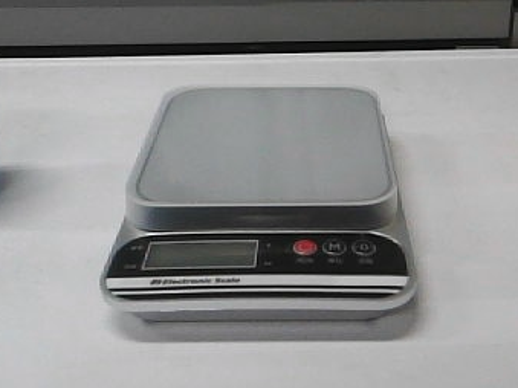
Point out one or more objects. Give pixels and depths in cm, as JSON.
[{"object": "silver digital kitchen scale", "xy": [245, 203], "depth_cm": 37.8}]
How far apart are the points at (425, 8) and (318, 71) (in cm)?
11.5
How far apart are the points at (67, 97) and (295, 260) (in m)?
0.303
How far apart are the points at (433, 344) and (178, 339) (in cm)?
11.4
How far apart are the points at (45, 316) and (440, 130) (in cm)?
28.7
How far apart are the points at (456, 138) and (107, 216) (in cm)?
23.4
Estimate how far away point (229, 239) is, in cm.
37.6
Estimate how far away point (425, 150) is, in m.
0.497
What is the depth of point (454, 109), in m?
0.552
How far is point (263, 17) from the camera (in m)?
0.668
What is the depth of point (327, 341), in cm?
33.8
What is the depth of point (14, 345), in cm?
33.5
